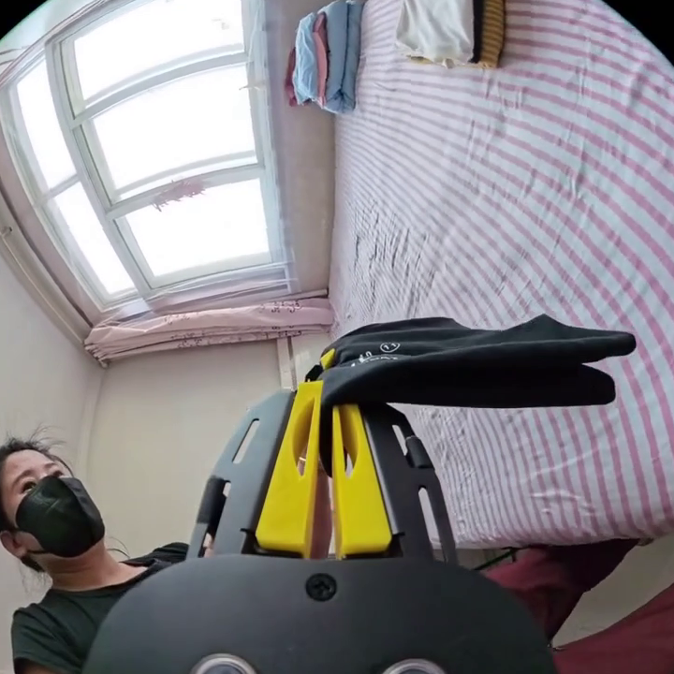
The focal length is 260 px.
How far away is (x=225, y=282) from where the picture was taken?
2.266 m

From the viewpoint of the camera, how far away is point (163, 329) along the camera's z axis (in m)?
2.223

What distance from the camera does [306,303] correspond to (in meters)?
2.401

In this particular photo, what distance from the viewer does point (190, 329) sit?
2318 millimetres

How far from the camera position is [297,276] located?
221.2 centimetres

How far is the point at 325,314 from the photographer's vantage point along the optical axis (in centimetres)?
237.6

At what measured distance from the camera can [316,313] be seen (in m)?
2.374

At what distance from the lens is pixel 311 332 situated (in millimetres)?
2518

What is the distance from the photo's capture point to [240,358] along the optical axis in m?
2.384
